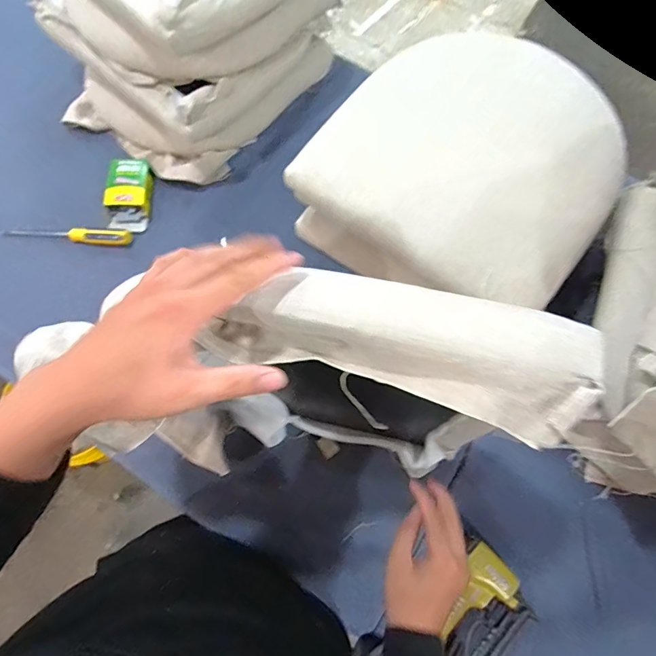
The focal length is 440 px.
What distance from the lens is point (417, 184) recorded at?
0.657 metres

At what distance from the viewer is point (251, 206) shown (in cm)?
92.9

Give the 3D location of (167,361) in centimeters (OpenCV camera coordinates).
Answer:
(-10.4, 2.2, 28.3)

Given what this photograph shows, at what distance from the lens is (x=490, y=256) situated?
0.637 meters

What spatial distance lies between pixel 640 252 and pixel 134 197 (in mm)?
880

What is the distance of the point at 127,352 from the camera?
0.285 m

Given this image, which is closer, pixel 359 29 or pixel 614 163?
pixel 614 163

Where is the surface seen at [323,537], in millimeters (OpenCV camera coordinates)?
(-7, 328, 680)

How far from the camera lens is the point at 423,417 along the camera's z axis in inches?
25.83

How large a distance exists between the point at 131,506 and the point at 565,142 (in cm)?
149.0

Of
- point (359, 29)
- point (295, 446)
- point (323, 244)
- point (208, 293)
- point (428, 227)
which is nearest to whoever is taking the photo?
point (208, 293)

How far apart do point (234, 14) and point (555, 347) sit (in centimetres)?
74.3

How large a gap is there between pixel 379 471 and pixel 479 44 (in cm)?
73.2

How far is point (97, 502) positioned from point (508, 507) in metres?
1.220

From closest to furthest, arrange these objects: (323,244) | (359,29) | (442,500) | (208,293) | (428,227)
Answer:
(208,293) < (442,500) < (428,227) < (323,244) < (359,29)

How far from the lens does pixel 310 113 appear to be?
37.88 inches

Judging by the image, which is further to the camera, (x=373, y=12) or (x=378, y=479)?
(x=373, y=12)

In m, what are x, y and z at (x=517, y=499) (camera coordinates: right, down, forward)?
(0.330, 0.299, 0.759)

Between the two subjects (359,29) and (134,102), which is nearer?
(134,102)

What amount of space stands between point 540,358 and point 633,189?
0.604 meters

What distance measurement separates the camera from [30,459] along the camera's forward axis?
0.915 ft

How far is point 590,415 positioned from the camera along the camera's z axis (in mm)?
665

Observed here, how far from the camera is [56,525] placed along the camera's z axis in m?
1.314
